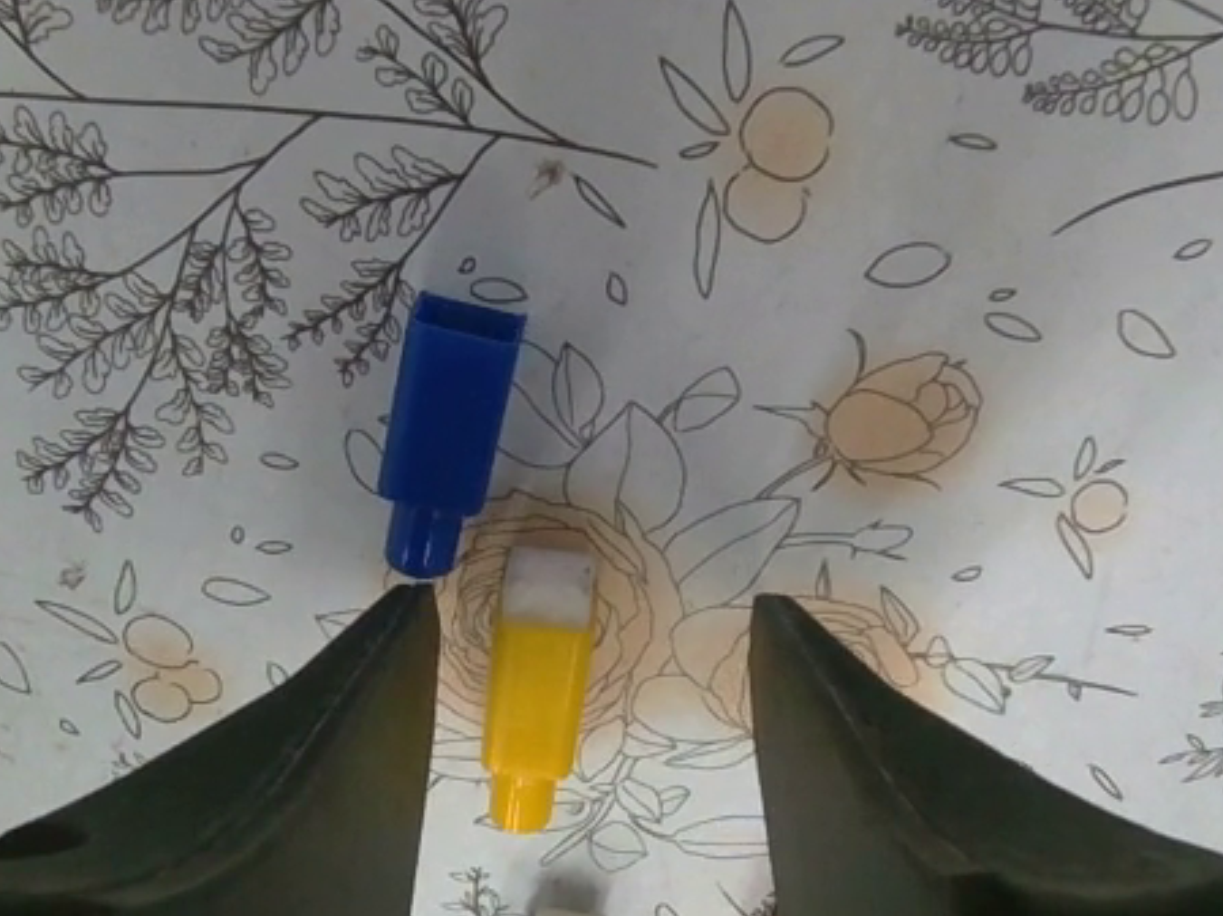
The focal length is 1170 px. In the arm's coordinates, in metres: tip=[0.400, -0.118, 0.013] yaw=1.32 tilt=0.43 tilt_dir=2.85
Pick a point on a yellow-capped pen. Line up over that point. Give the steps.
Yellow-capped pen: at (542, 637)
Where the gripper would land: (600, 619)
Gap right in the image: about -0.008 m
Gap up in the image: about -0.002 m
Image right, in the arm's axes = (cos(yaw), sin(yaw)) = (cos(1.32), sin(1.32)) = (0.248, 0.969)
Image up, in the arm's axes = (-sin(yaw), cos(yaw)) = (-0.969, 0.248)
Move = gap right * image right + gap up * image up = -0.008 * (0.248, 0.969) + (-0.002) * (-0.969, 0.248) = (0.000, -0.008) m
Goal = tip + move = (0.400, -0.118) + (0.000, -0.008) = (0.400, -0.126) m
Distance to move = sqrt(0.000^2 + (-0.008)^2) = 0.008 m
Lined up before moving (within 0.02 m)? 0.008 < 0.02, so yes
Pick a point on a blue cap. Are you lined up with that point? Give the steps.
Blue cap: at (455, 376)
Where the gripper would land: (600, 619)
Gap right in the image: about -0.017 m
Gap up in the image: about 0.033 m
Image right, in the arm's axes = (cos(yaw), sin(yaw)) = (cos(1.32), sin(1.32)) = (0.248, 0.969)
Image up, in the arm's axes = (-sin(yaw), cos(yaw)) = (-0.969, 0.248)
Move = gap right * image right + gap up * image up = -0.017 * (0.248, 0.969) + 0.033 * (-0.969, 0.248) = (-0.036, -0.008) m
Goal = tip + move = (0.400, -0.118) + (-0.036, -0.008) = (0.364, -0.126) m
Distance to move = sqrt((-0.036)^2 + (-0.008)^2) = 0.037 m
Lined up (within 0.02 m)? 0.037 >= 0.02, so no
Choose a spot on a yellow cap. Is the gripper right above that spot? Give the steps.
Yellow cap: at (520, 792)
Where the gripper would land: (600, 619)
Gap right in the image: about -0.011 m
Gap up in the image: about -0.026 m
Image right, in the arm's axes = (cos(yaw), sin(yaw)) = (cos(1.32), sin(1.32)) = (0.248, 0.969)
Image up, in the arm's axes = (-sin(yaw), cos(yaw)) = (-0.969, 0.248)
Move = gap right * image right + gap up * image up = -0.011 * (0.248, 0.969) + (-0.026) * (-0.969, 0.248) = (0.022, -0.017) m
Goal = tip + move = (0.400, -0.118) + (0.022, -0.017) = (0.422, -0.135) m
Distance to move = sqrt(0.022^2 + (-0.017)^2) = 0.028 m
Lined up (within 0.02 m)? 0.028 >= 0.02, so no
